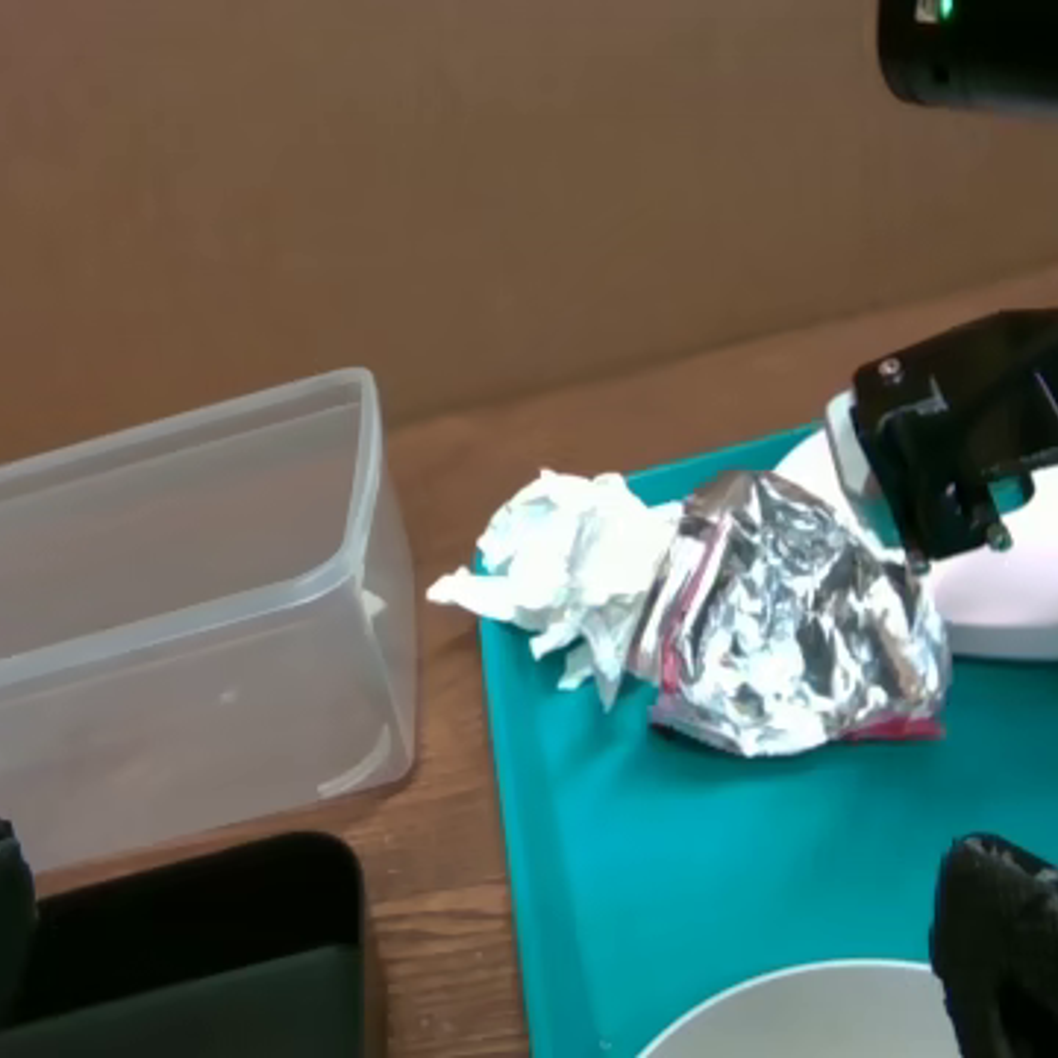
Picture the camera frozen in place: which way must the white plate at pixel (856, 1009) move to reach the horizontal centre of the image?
left

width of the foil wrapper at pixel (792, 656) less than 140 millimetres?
yes

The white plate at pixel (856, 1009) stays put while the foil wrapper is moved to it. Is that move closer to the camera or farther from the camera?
closer

